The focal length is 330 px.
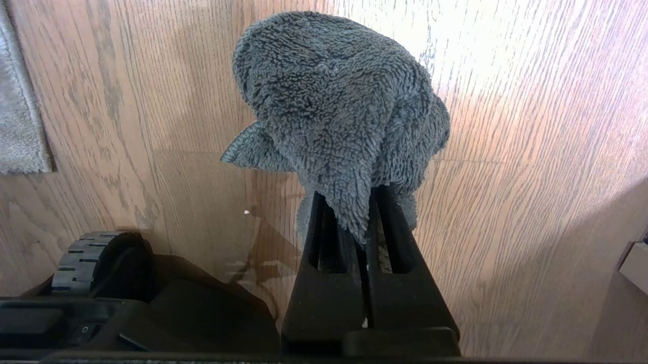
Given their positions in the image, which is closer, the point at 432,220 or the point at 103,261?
the point at 103,261

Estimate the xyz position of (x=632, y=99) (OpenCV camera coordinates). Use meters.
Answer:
(0.406, -0.104, 0.425)

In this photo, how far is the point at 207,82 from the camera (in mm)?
428

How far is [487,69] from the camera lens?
16.48 inches

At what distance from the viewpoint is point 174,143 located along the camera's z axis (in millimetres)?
462

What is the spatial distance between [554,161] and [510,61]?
163mm

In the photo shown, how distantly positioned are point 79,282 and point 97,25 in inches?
12.72

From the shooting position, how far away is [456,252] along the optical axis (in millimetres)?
533

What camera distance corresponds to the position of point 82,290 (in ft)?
1.329

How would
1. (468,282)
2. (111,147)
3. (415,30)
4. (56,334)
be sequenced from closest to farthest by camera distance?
1. (56,334)
2. (415,30)
3. (111,147)
4. (468,282)

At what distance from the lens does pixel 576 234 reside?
1.660 feet

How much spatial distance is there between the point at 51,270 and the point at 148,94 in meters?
0.374

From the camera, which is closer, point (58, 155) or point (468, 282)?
point (58, 155)

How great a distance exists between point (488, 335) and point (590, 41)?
502 millimetres

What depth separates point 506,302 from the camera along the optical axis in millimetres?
566

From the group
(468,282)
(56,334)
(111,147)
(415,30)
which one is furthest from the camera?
(468,282)

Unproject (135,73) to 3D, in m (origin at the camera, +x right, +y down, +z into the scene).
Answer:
(-0.246, -0.139, 0.424)

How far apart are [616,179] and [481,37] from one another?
0.975ft

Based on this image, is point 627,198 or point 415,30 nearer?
point 415,30

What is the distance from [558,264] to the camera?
530 millimetres

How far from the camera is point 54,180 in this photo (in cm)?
48.5

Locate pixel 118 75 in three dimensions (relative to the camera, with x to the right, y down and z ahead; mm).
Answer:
(-270, -137, 425)

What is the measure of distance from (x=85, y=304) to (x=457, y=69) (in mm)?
518
